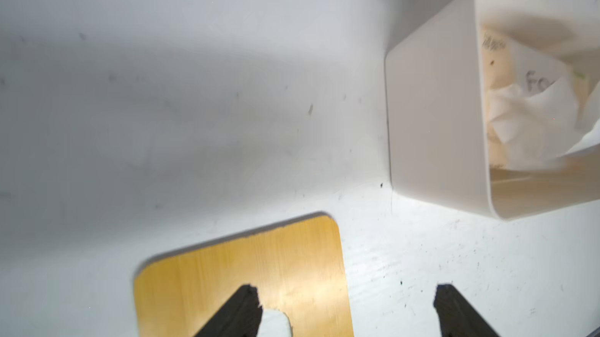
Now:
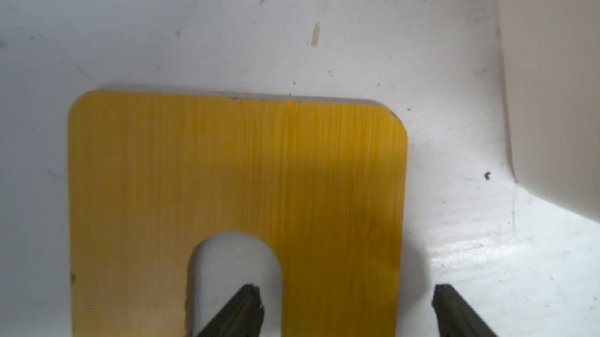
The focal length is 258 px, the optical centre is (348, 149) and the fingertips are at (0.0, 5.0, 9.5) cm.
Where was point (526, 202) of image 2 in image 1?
[396, 199]
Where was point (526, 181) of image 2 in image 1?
[396, 188]
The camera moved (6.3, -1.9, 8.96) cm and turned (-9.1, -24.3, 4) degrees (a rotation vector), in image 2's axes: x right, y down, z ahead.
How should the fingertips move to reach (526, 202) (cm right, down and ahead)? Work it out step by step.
Match in image 1: (396, 199)
Lens distortion: small, but non-square pixels can throw off triangulation
Depth ≈ 10.2 cm
Right of the camera = (x − centre x) × depth / focal length = (526 − 348) × 10.2 / 258 = 7.0 cm
Down from the camera = (y − centre y) × depth / focal length = (202 − 149) × 10.2 / 258 = 2.1 cm
Offset = (right, down, depth) − fingertips = (7.0, 2.1, 10.2) − (0.0, 5.0, 9.5) = (7.0, -2.9, 0.7) cm
Between the fingers? no
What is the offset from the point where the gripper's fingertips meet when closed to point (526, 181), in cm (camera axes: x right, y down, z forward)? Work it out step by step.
Match in image 1: (396, 188)
Lens distortion: small, but non-square pixels can throw off triangulation
Depth ≈ 9.5 cm
Right of the camera = (x − centre x) × depth / focal length = (526 − 348) × 9.5 / 258 = 6.6 cm
Down from the camera = (y − centre y) × depth / focal length = (181 − 149) × 9.5 / 258 = 1.2 cm
Offset = (right, down, depth) − fingertips = (6.6, 1.2, 9.5) − (0.0, 5.0, 9.5) = (6.6, -3.8, 0.0) cm
Between the fingers? no
